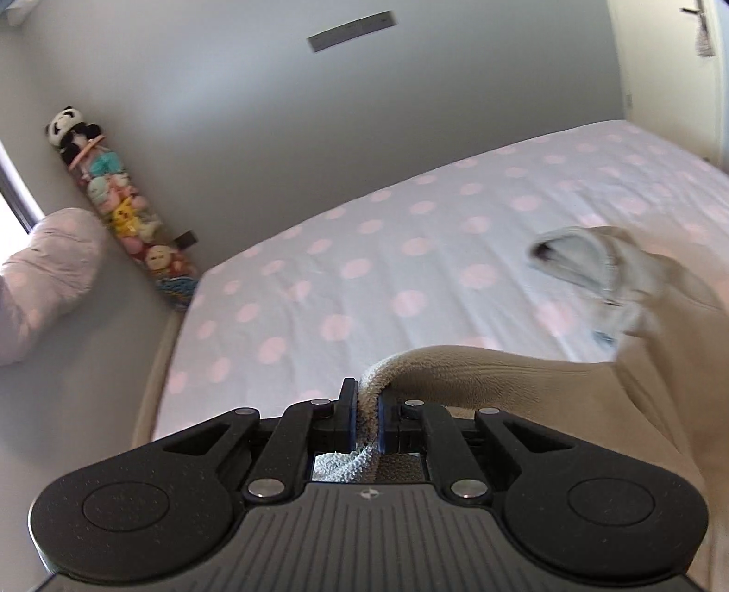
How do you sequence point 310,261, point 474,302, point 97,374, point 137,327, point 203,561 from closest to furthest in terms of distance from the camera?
point 203,561 → point 474,302 → point 310,261 → point 97,374 → point 137,327

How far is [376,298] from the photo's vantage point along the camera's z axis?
709 millimetres

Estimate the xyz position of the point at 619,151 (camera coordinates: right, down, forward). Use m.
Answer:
(0.785, -0.457, 0.796)

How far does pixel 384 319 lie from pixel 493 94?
5.239 feet

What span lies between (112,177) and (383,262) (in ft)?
5.250

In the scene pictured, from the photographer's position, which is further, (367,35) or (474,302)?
(367,35)

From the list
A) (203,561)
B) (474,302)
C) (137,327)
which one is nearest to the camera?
(203,561)

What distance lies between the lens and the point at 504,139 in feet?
5.641

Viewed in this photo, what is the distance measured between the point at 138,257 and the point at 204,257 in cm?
42.6

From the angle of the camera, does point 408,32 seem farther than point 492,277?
Yes

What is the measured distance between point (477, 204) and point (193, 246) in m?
1.713

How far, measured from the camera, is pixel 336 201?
1.867 meters

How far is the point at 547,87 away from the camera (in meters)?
1.535

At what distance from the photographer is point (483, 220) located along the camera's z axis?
76.9 cm

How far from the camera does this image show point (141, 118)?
1387mm

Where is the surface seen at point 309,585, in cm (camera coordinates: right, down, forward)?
(-0.9, 4.4, 3.9)

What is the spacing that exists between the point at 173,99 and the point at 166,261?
90.7 cm

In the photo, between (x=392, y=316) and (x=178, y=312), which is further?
(x=178, y=312)

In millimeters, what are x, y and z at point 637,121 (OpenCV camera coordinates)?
(1874, -1231, 1606)

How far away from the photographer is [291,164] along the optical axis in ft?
5.610

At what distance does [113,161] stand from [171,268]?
71.9 centimetres

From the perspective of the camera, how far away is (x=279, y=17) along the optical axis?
122.8 cm

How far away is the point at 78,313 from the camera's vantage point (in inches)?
47.41
